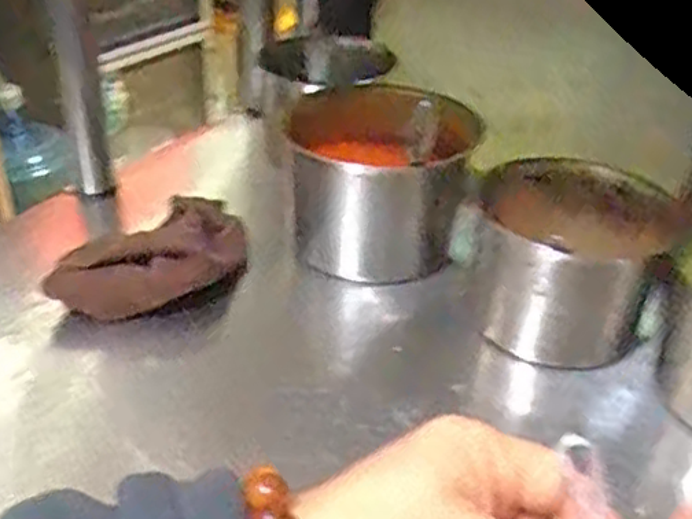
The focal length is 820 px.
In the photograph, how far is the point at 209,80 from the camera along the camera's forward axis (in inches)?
88.09

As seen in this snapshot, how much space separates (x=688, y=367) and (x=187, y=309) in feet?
1.133

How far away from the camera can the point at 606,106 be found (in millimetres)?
833

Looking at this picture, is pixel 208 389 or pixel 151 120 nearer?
pixel 208 389

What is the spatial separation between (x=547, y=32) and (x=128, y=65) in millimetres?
1484

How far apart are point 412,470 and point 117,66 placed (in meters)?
1.876

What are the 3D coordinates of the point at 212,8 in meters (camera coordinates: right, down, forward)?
(-0.348, -0.652, 2.113)

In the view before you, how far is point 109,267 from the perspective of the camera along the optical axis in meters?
0.594

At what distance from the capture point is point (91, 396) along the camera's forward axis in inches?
22.52

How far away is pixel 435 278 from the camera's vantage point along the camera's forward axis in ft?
2.168

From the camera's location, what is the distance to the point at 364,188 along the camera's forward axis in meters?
0.609

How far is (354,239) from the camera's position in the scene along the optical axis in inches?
25.66

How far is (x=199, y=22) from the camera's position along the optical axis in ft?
7.012

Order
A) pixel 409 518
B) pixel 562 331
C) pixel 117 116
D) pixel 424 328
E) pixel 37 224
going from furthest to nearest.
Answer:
1. pixel 117 116
2. pixel 37 224
3. pixel 424 328
4. pixel 562 331
5. pixel 409 518

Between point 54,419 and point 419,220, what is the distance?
0.305 m

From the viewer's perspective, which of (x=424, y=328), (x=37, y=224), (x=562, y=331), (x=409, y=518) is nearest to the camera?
(x=409, y=518)

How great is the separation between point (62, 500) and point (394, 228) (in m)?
0.388

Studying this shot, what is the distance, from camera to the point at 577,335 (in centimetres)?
56.8

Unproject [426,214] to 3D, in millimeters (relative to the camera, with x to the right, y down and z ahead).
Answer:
(61, -34, 628)

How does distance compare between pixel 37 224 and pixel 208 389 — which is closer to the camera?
pixel 208 389

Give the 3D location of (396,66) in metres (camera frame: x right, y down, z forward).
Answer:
(0.048, -0.185, 0.789)

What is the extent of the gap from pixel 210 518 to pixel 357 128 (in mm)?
508

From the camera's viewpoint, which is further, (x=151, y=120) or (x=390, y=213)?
(x=151, y=120)
